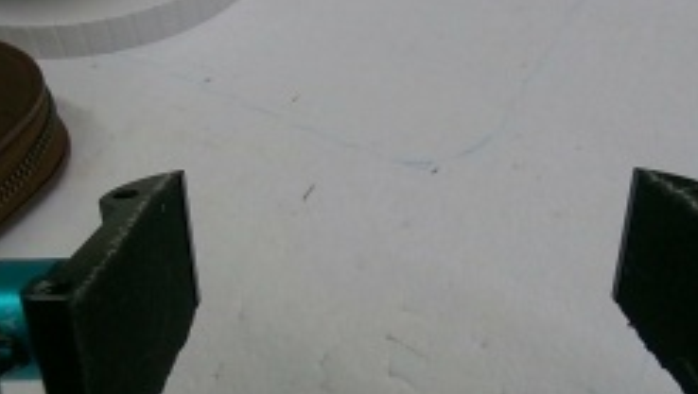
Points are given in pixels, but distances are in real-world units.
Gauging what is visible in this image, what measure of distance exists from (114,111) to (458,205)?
0.134 metres

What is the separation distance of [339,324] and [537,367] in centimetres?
5.5

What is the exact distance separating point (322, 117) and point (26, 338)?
167 mm

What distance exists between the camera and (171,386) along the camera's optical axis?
15.9 centimetres

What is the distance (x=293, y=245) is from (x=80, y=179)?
3.17 inches

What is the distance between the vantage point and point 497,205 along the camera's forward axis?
0.202m

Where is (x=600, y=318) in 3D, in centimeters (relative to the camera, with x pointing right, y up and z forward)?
(7.1, -3.5, 17.2)

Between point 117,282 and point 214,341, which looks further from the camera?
point 214,341

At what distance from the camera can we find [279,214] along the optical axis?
201 mm

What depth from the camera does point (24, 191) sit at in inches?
7.72

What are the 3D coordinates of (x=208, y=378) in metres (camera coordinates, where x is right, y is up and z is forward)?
(-0.037, -0.048, 0.160)

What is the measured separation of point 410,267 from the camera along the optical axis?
18.5cm

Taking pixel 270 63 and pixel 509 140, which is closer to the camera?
pixel 509 140

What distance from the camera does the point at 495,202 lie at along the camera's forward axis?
0.667 feet

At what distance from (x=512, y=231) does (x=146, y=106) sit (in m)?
0.145

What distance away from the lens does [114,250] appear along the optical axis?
0.082 m

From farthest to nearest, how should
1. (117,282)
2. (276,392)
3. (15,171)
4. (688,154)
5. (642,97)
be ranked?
(642,97) → (688,154) → (15,171) → (276,392) → (117,282)

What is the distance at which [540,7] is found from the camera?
0.944 ft

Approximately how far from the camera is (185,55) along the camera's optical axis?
0.264 metres

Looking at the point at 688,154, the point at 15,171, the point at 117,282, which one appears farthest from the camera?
the point at 688,154

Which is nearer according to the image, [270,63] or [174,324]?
[174,324]

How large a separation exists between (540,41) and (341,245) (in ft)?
0.461

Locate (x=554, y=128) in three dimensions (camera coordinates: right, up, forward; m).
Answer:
(0.076, 0.025, 0.229)
